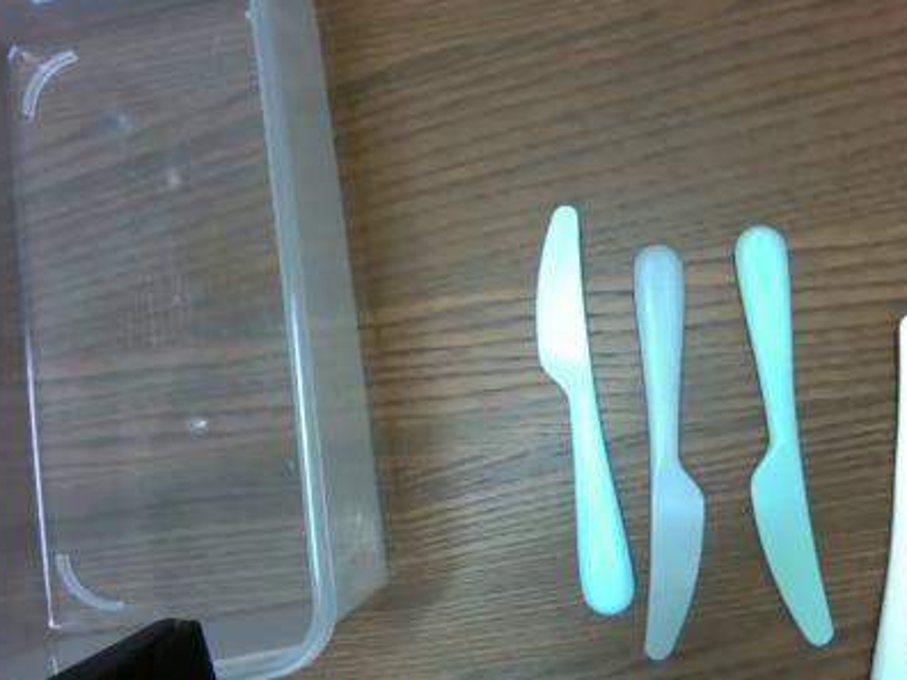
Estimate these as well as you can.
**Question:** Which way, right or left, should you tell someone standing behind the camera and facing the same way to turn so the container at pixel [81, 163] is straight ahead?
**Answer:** left

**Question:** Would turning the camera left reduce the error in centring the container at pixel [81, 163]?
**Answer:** yes

